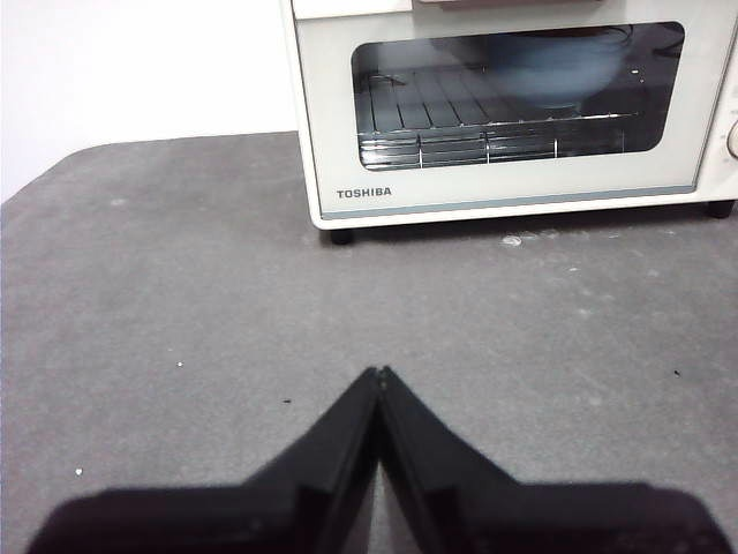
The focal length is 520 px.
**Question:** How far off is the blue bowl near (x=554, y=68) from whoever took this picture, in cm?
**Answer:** Estimated at 35.9 centimeters.

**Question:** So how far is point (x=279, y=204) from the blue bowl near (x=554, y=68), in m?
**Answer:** 0.279 meters or so.

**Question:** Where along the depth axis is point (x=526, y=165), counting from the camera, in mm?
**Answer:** Around 396 millimeters.

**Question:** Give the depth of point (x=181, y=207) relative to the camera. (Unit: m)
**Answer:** About 0.527 meters.

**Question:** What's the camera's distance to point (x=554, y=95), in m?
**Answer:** It's 0.369 meters away.

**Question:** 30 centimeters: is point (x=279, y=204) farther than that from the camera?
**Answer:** Yep

